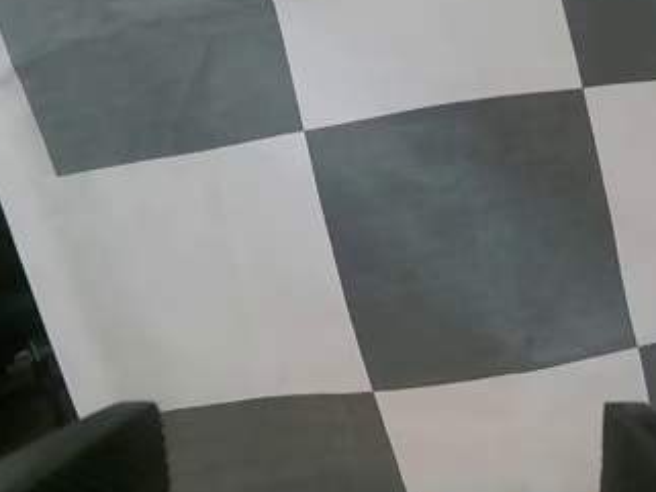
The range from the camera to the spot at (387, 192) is 424 millimetres.
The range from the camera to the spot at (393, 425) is 465 millimetres.
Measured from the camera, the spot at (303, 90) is 423 millimetres away.
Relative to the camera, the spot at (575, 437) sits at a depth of 437 millimetres.
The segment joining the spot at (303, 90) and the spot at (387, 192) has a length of 69 millimetres.
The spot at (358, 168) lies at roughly 425 millimetres from the camera.
